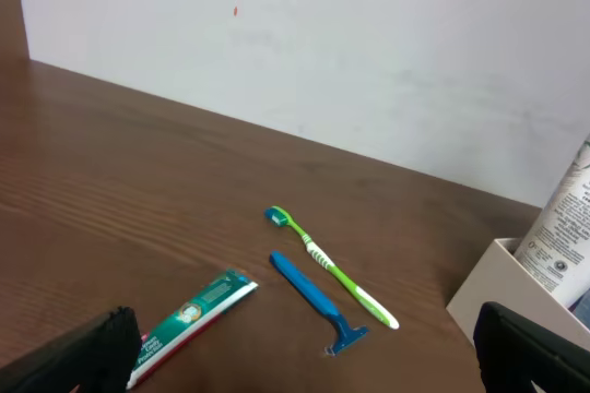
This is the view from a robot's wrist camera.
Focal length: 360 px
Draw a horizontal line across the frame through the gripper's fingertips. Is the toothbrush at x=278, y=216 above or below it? above
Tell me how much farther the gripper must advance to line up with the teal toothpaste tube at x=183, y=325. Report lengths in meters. 0.113 meters
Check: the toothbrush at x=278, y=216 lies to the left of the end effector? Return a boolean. true
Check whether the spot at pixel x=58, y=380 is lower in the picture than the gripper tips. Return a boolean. true
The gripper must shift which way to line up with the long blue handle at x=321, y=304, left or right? right
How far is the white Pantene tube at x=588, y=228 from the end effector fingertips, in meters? 0.266 meters
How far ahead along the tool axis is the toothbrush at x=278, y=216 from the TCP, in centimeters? 27.7 centimeters
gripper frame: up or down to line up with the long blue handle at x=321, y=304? down
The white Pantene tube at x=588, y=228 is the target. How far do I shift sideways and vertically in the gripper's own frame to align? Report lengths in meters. 0.211 meters right and 0.061 meters down
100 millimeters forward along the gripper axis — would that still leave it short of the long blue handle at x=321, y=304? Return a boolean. true
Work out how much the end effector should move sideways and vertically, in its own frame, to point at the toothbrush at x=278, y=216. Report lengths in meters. 0.024 meters left and 0.122 meters down
